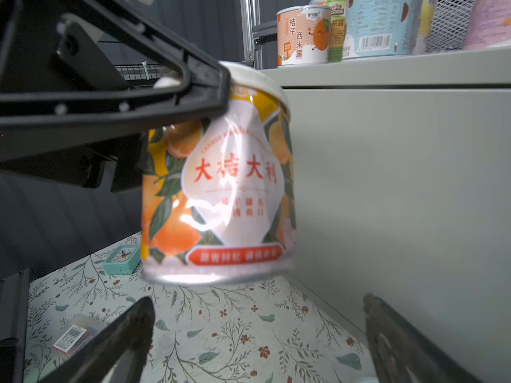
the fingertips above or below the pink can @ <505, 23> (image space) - below
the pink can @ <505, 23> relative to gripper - right: 23.0cm, up: 12.4cm, forward: 17.8cm
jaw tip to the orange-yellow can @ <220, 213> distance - 5.1cm
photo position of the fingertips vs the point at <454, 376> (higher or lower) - higher
